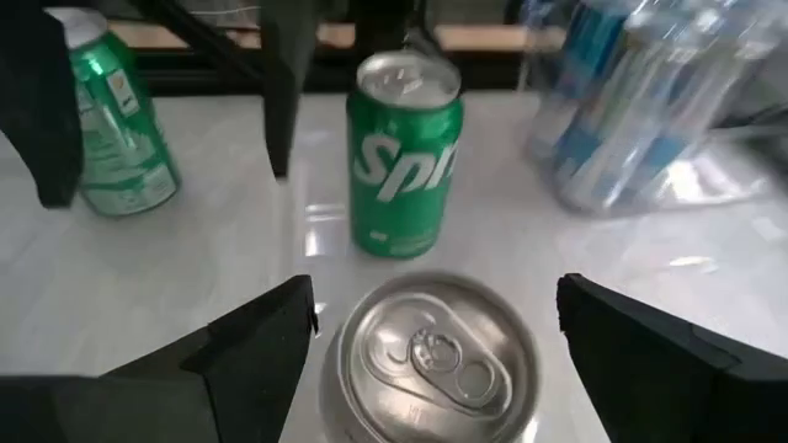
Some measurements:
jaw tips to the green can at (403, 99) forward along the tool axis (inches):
4
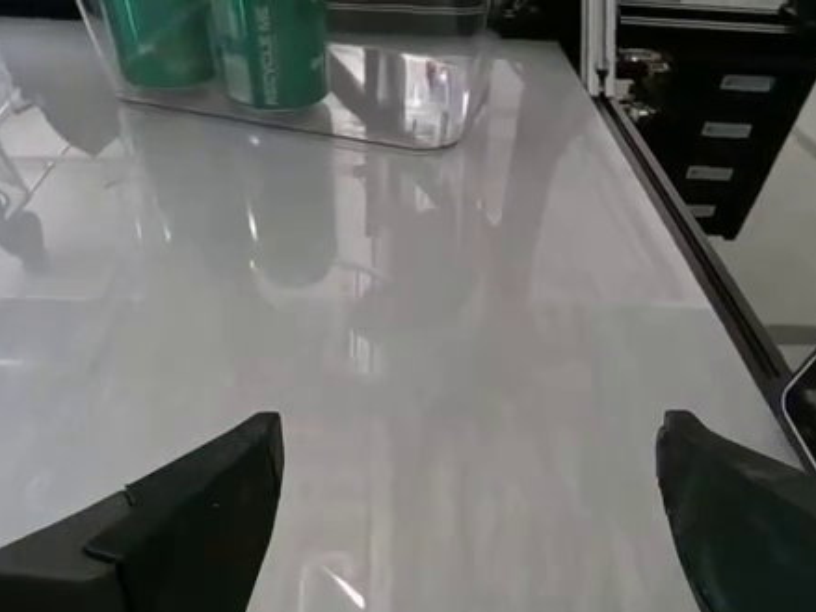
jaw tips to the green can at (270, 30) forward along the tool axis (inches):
11
